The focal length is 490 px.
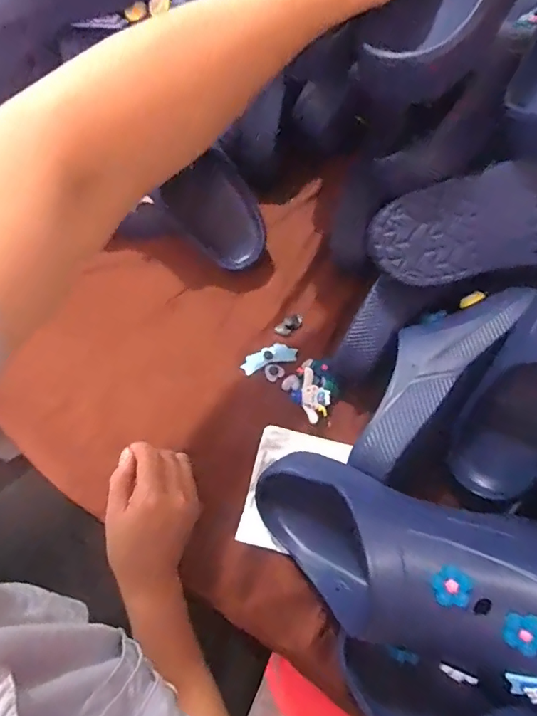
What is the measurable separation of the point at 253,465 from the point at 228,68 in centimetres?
35.5

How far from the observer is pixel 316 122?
50.3 cm

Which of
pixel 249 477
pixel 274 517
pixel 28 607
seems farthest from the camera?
pixel 249 477

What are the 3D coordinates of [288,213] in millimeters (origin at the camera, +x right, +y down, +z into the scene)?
(26, -185, 625)

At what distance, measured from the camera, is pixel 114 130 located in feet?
0.847

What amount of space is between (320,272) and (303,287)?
0.028 metres

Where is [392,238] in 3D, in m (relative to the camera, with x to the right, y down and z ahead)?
(0.111, -0.107, 0.435)

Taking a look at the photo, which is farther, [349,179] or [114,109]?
[349,179]

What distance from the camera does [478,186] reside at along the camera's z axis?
418 millimetres

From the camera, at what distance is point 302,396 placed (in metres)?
0.522

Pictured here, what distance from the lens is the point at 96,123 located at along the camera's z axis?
248 mm

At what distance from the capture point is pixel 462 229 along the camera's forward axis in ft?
1.402

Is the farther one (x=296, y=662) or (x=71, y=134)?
(x=296, y=662)

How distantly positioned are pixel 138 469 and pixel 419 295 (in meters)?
0.316

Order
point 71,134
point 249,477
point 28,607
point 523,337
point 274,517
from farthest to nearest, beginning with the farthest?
point 249,477
point 274,517
point 523,337
point 28,607
point 71,134

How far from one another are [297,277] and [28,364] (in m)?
0.315

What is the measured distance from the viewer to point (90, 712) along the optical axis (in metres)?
0.245

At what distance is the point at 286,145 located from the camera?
574mm

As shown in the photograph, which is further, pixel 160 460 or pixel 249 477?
pixel 249 477

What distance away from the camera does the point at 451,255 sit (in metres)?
0.434

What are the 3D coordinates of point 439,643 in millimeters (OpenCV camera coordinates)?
(119, 197, 337)

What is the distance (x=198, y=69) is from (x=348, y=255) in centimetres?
33.2

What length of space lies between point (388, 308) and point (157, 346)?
10.19 inches
